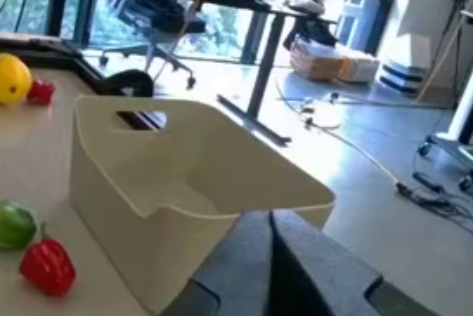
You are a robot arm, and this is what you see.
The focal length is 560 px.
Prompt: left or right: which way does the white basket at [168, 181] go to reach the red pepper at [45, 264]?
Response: left

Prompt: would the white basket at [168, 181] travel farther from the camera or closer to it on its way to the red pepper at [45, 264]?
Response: closer

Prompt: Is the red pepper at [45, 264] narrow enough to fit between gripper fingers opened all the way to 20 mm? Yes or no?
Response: no

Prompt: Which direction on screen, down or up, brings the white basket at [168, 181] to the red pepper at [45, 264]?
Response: down

